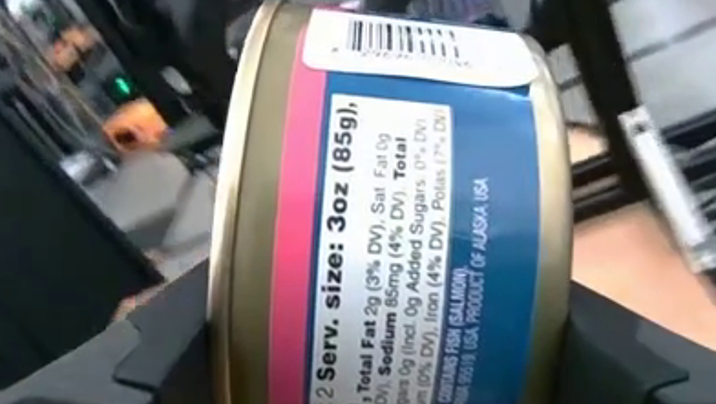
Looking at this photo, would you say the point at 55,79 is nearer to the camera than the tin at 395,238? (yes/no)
No.

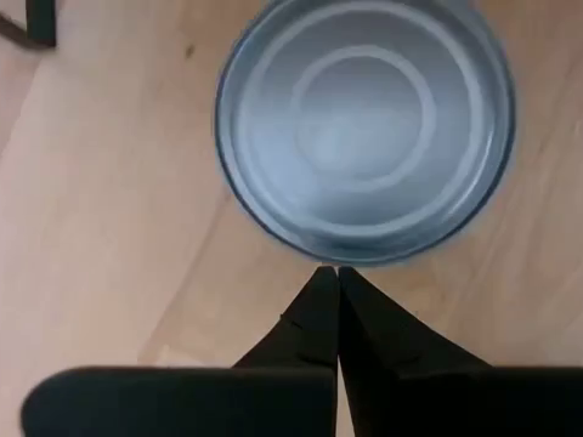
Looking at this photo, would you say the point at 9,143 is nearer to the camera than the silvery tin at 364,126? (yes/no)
No.

